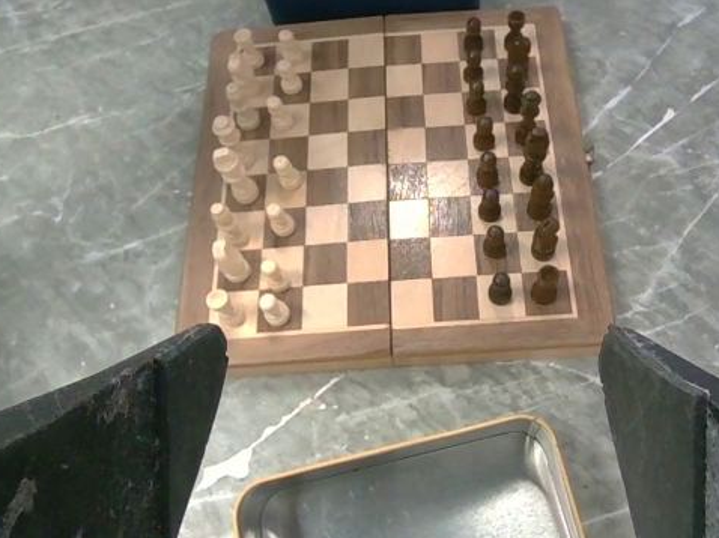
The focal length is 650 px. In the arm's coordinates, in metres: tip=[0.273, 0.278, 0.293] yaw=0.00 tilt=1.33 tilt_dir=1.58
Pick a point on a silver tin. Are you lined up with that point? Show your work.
Silver tin: pixel (417, 532)
Where the gripper would land if lowered vertically: (446, 489)
Gap right in the image ~ -0.018 m
Gap up in the image ~ -0.025 m
Image right, in the arm's axes = (cos(yaw), sin(yaw)) = (cos(0.00), sin(0.00)) = (1.000, 0.000)
Image up, in the arm's axes = (-sin(yaw), cos(yaw)) = (0.000, 1.000)
Move = gap right * image right + gap up * image up = -0.018 * (1.000, 0.000) + (-0.025) * (0.000, 1.000) = (-0.018, -0.025) m
Goal = tip + move = (0.273, 0.278) + (-0.018, -0.025) = (0.255, 0.253) m
Length of the move = sqrt((-0.018)**2 + (-0.025)**2) = 0.031 m
Lined up (within 0.02 m)? 0.031 >= 0.02, so no
